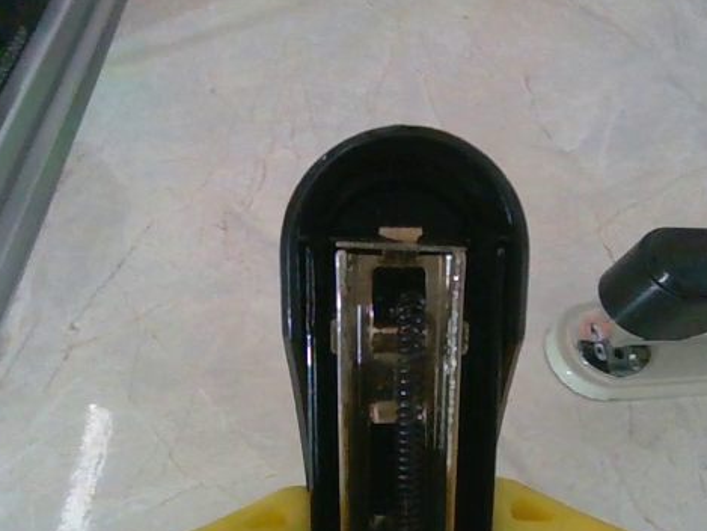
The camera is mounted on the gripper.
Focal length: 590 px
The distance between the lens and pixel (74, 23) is 12.7 in.
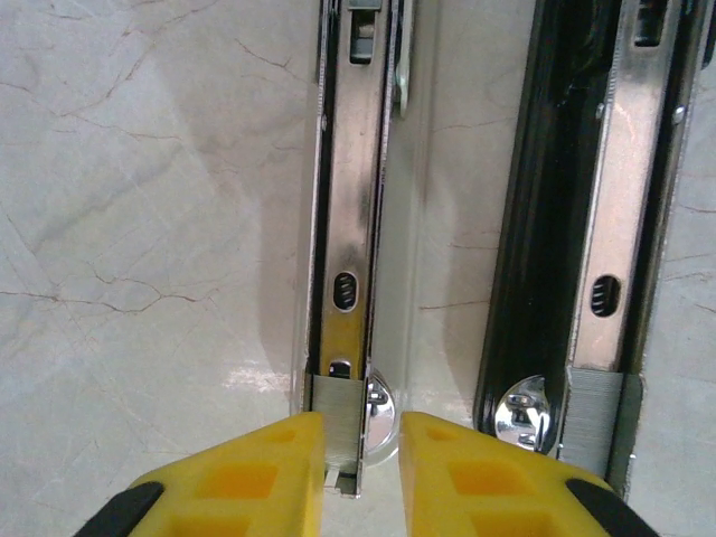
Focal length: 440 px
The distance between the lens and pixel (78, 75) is 5.2 in.
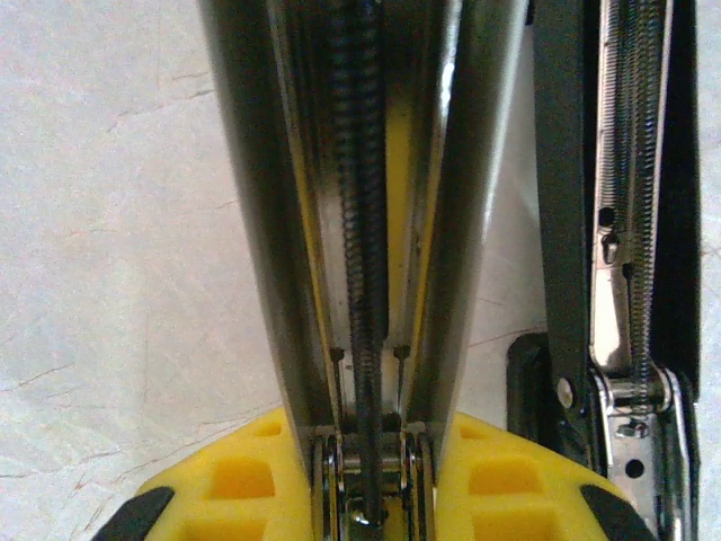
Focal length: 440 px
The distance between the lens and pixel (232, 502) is 2.4 in.
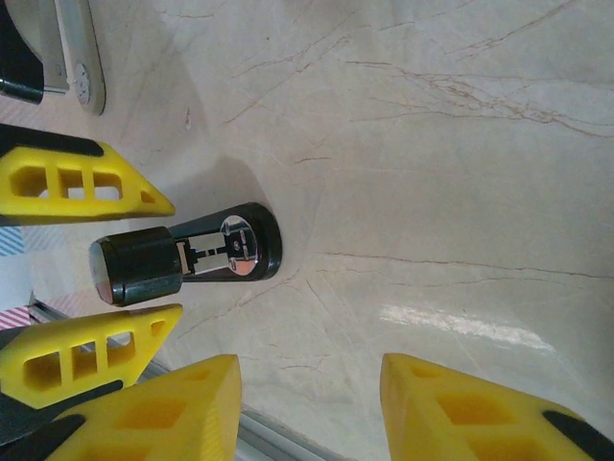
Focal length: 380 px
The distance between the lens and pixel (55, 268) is 18.0 in.
